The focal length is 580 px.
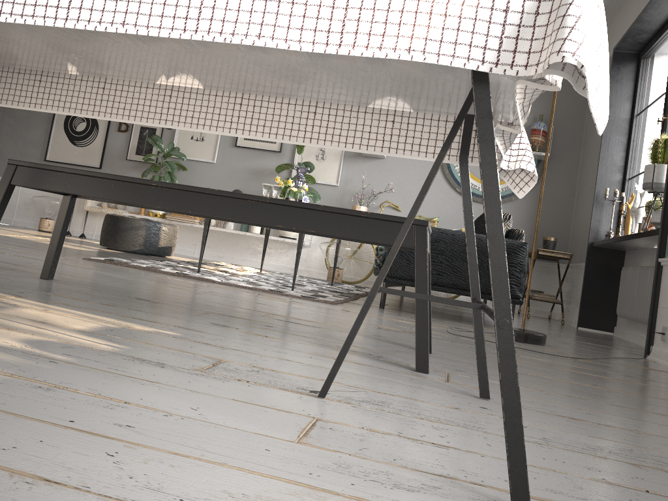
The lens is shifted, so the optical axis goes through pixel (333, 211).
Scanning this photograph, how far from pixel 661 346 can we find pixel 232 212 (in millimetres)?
2708

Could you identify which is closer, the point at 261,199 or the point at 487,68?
the point at 487,68

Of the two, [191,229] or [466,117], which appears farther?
[191,229]

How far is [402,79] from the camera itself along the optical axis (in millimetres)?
1374

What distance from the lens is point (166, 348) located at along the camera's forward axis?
4.87ft

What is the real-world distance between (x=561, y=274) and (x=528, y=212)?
2.42 feet

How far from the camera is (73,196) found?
8.04ft

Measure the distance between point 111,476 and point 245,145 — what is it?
21.0ft

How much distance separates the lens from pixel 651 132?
5.24 metres

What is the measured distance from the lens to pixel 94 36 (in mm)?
1433

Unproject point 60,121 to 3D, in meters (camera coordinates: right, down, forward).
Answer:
(-3.54, -1.16, 7.46)

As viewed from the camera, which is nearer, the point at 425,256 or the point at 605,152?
the point at 425,256

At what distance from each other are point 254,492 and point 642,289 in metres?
4.30

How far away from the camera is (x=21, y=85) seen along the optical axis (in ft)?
6.25

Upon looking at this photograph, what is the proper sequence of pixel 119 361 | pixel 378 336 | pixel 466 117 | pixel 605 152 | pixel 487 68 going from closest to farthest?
pixel 487 68, pixel 119 361, pixel 466 117, pixel 378 336, pixel 605 152

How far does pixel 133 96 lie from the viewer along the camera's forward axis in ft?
5.99

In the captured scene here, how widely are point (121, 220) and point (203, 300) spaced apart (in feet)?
10.4

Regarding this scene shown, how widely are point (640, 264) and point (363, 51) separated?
4.63 metres

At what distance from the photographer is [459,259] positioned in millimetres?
3696

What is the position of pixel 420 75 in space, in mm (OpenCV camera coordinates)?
(199, -310, 1326)

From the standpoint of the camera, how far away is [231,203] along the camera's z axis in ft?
6.33

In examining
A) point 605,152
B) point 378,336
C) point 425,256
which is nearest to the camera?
point 425,256

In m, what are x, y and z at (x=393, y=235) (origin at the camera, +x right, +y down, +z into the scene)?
(0.19, 0.08, 1.82)
